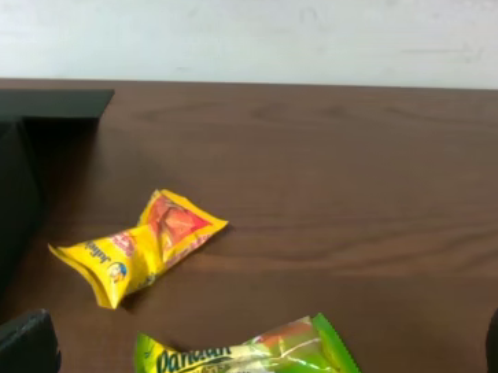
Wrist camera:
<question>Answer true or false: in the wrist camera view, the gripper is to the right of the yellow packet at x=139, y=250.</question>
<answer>true</answer>
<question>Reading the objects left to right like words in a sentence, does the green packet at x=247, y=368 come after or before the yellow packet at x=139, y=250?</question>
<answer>after</answer>
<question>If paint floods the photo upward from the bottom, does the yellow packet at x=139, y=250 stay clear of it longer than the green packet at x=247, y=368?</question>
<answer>yes</answer>
